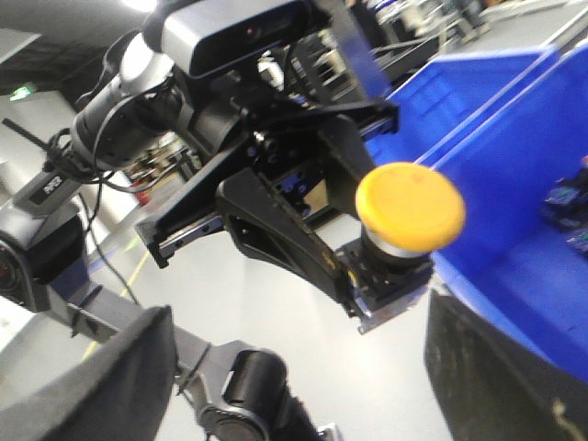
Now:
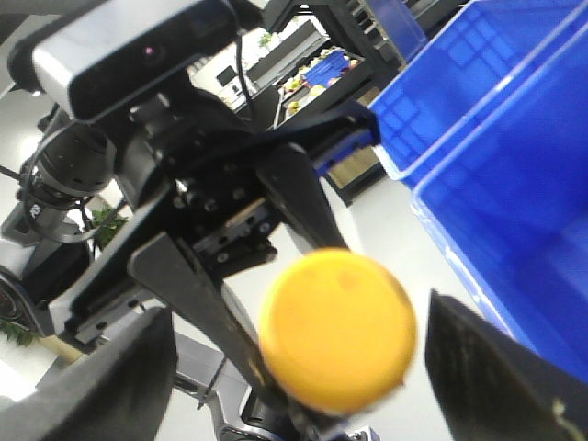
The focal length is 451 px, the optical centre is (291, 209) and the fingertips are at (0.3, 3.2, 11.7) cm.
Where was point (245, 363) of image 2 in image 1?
[320, 254]
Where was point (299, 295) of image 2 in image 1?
[386, 183]
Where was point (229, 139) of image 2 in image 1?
[292, 108]
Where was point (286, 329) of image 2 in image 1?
[380, 201]
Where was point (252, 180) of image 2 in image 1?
[303, 145]
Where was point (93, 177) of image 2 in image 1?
[124, 153]
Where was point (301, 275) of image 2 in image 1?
[384, 173]
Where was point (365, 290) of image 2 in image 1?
[429, 183]
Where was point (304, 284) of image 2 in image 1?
[387, 178]
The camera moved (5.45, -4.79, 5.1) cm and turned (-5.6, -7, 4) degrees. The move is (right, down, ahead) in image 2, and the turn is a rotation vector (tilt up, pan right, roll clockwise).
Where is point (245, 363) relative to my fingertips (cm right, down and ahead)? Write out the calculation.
In image 1: (320, 254)
Lens distortion: small
Without the rotation = (320, 254) rotated by (5.6, 7, -4) degrees = (377, 206)
Parallax in y = 206 - 363 = -157 px
Pixels from centre = 206 - 209 = -3 px
Depth = (focal length · move down - pixels from centre · move ahead) / parallax = (451 · (-4.79) - (-3) · 5.1) / (-157) = (-2160.29 - (-15.3)) / (-157) = -2144.99 / (-157) = 13.7 cm
Right of the camera = (x - centre x) · depth / focal length = (245 - 291) · 13.7 / 451 = -1.4 cm
Down from the camera = (y - centre y) · depth / focal length = (363 - 209) · 13.7 / 451 = 4.7 cm
Offset = (right, down, depth) - fingertips = (-1.4, 4.7, 13.7) - (0.3, 3.2, 11.7) = (-1.7, 1.5, 2.0) cm
Would closing now pinch that exact spot? no
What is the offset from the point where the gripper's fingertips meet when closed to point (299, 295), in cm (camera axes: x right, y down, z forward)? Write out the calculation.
In image 1: (386, 183)
Lens distortion: small
Without the rotation = (386, 183) rotated by (5.6, 7, -4) degrees = (443, 128)
Parallax in y = 128 - 295 = -167 px
Pixels from centre = 128 - 209 = -81 px
Depth = (focal length · move down - pixels from centre · move ahead) / parallax = (451 · (-4.79) - (-81) · 5.1) / (-167) = (-2160.29 - (-413.1)) / (-167) = -1747.19 / (-167) = 10.5 cm
Right of the camera = (x - centre x) · depth / focal length = (299 - 291) · 10.5 / 451 = 0.2 cm
Down from the camera = (y - centre y) · depth / focal length = (295 - 209) · 10.5 / 451 = 2.0 cm
Offset = (right, down, depth) - fingertips = (0.2, 2.0, 10.5) - (0.3, 3.2, 11.7) = (-0.1, -1.2, -1.2) cm
Would closing now pinch that exact spot? maybe
